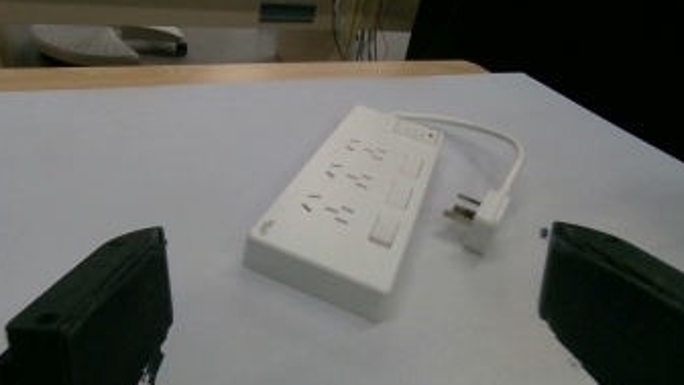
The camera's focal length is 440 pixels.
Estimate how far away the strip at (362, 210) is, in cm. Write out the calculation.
Physical size ≈ 8.4 cm
Edges: (287, 186), (411, 227)
Size in the image = √((411 - 287)² + (227 - 186)²) = 131 px
Depth = focal length · physical size / size in the image = 440 · 8.4 / 131 = 28.2 cm
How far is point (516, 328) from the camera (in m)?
0.262
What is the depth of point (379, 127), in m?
0.376
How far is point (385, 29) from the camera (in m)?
1.656
